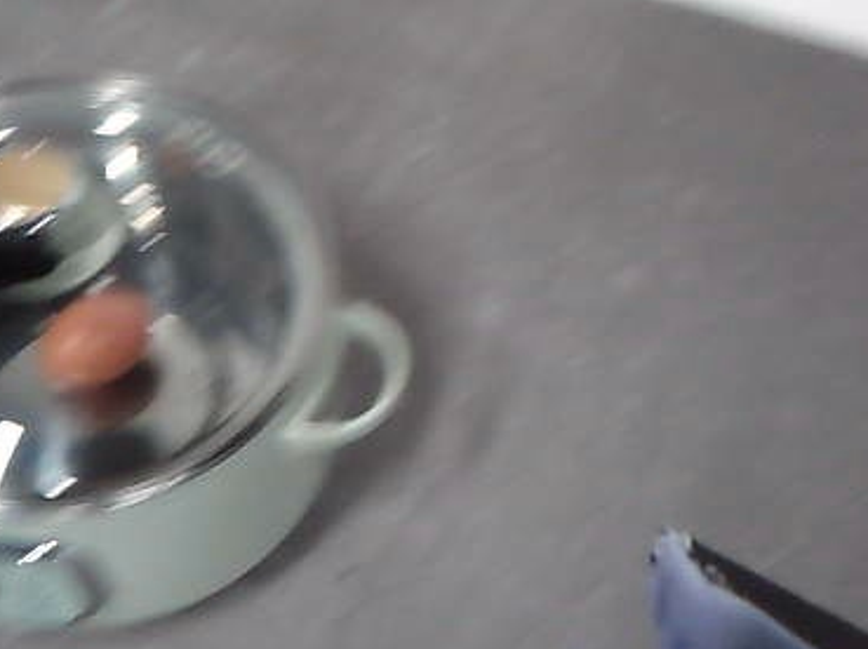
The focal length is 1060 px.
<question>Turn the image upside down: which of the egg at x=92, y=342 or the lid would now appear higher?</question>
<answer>the egg</answer>
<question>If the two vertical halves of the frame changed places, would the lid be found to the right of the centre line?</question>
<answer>yes</answer>
